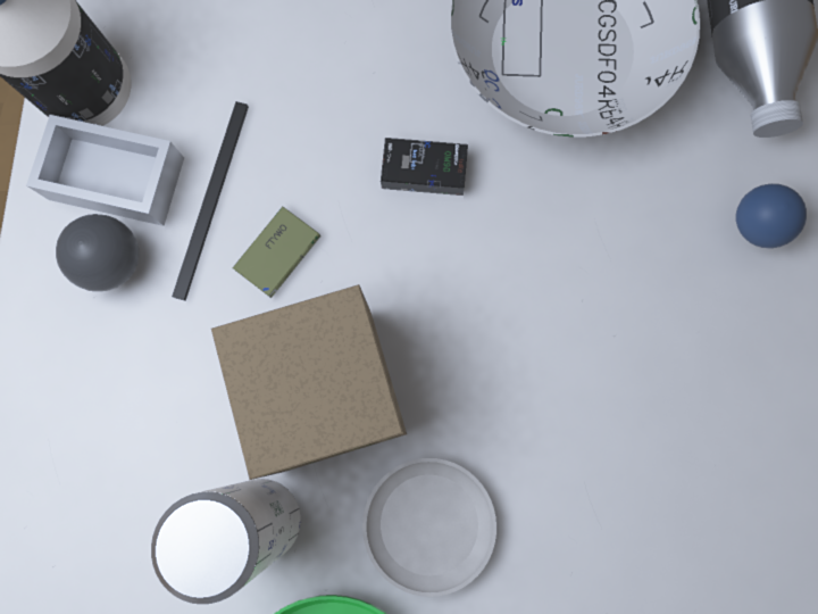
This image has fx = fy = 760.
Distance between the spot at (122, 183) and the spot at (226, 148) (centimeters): 7.7 cm
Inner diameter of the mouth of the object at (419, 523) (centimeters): 8.0 cm
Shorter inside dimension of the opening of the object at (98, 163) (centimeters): 4.0 cm
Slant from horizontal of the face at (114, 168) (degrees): 0 deg
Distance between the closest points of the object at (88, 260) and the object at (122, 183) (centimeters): 0.7 cm
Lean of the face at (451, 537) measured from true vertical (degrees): 90 deg
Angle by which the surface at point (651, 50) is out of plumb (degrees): 42 deg
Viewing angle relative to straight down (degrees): 10 deg
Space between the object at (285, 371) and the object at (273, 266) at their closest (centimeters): 2.8 cm
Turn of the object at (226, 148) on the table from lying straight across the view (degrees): 75 deg
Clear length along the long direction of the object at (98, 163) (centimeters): 7.4 cm
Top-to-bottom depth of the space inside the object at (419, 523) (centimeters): 1.0 cm
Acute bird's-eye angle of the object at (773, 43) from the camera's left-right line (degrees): 87 deg
